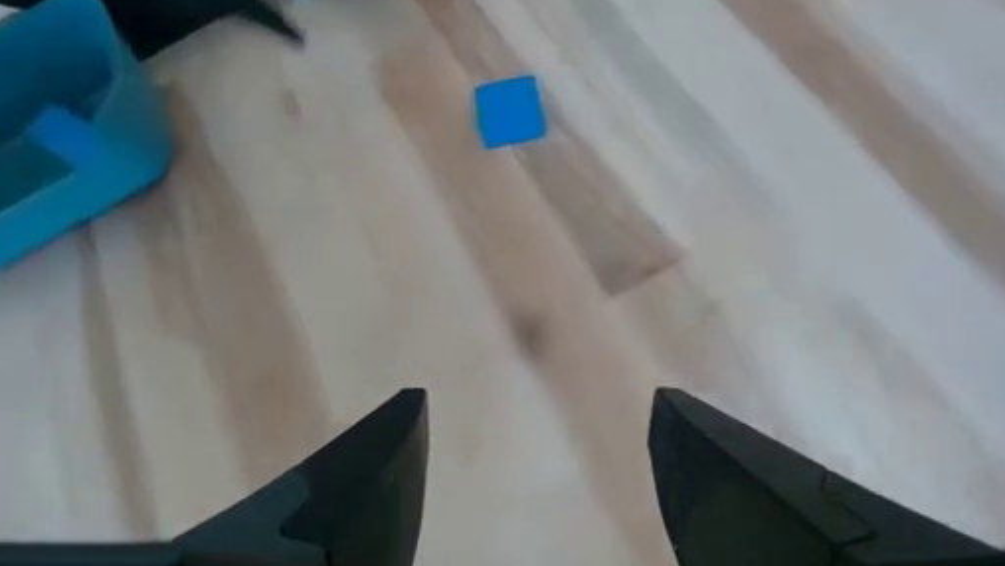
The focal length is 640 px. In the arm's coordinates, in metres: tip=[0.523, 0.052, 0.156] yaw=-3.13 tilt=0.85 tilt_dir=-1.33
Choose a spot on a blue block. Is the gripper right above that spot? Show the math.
Blue block: at (509, 97)
Where the gripper would land: (612, 536)
Error right in the picture ≈ -0.031 m
Error up in the picture ≈ 0.200 m
Picture right, in the arm's axes = (cos(yaw), sin(yaw)) = (cos(-3.13), sin(-3.13)) = (-1.000, -0.012)
Picture up, in the arm's axes = (-sin(yaw), cos(yaw)) = (0.012, -1.000)
Move = error right × picture right + error up × picture up = -0.031 × (-1.000, -0.012) + 0.200 × (0.012, -1.000) = (0.033, -0.200) m
Goal = tip + move = (0.523, 0.052) + (0.033, -0.200) = (0.556, -0.148) m
Distance to move = √(0.033² + (-0.200)²) = 0.203 m
Lined up (within 0.02 m)? 0.203 ≥ 0.02, so no
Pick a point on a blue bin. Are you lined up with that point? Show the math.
Blue bin: at (52, 145)
Where the gripper would land: (612, 536)
Error right in the picture ≈ -0.298 m
Error up in the picture ≈ 0.216 m
Picture right, in the arm's axes = (cos(yaw), sin(yaw)) = (cos(-3.13), sin(-3.13)) = (-1.000, -0.012)
Picture up, in the arm's axes = (-sin(yaw), cos(yaw)) = (0.012, -1.000)
Move = error right × picture right + error up × picture up = -0.298 × (-1.000, -0.012) + 0.216 × (0.012, -1.000) = (0.301, -0.212) m
Goal = tip + move = (0.523, 0.052) + (0.301, -0.212) = (0.824, -0.160) m
Distance to move = √(0.301² + (-0.212)²) = 0.368 m
Lined up (within 0.02 m)? 0.368 ≥ 0.02, so no
